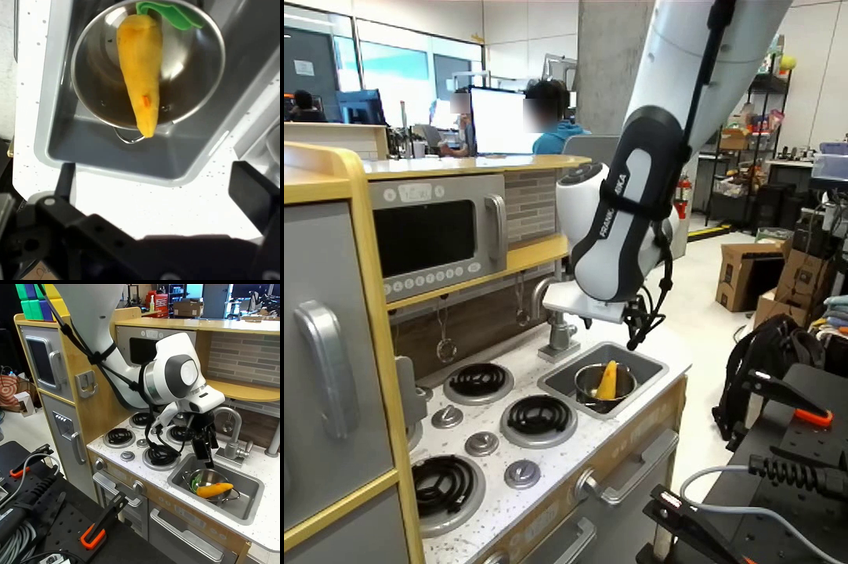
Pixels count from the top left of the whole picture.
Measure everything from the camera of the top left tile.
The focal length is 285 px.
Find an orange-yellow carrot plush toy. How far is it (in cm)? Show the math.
Pixel: (140, 66)
Edges: (123, 76), (160, 76)
Span in the image = 160 - 123 = 37 px
True span: about 3.3 cm
Depth = focal length * true span / span in the image = 285 * 3.3 / 37 = 25.4 cm
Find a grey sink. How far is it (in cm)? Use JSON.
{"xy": [106, 145], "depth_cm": 34.6}
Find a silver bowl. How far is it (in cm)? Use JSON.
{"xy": [98, 78], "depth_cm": 28.4}
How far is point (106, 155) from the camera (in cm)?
34.3
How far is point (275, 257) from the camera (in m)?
0.07
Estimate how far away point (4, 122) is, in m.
1.03
